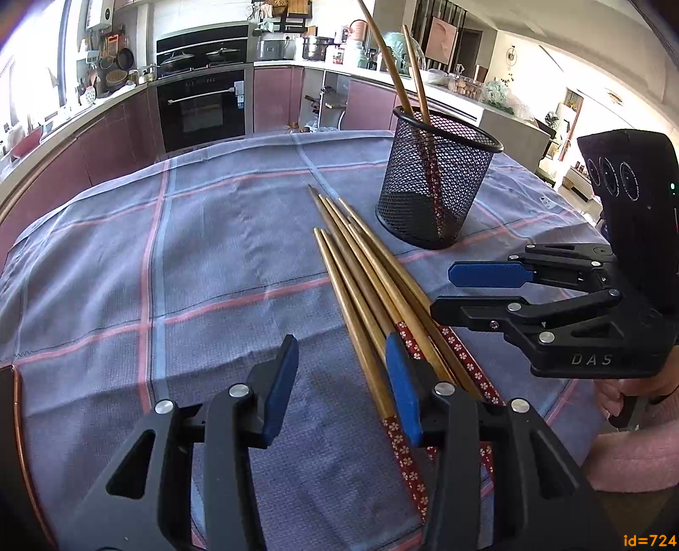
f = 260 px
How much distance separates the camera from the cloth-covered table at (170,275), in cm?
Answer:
15.0cm
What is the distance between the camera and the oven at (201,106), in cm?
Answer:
159.3cm
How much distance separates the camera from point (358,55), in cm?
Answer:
111.9cm
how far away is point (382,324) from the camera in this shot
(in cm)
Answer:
14.5cm
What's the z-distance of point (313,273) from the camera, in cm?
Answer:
17.0cm
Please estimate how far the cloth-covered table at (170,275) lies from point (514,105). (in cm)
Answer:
132.1cm
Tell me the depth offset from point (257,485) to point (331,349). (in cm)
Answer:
5.4cm
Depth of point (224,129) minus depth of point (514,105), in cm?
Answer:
107.6cm
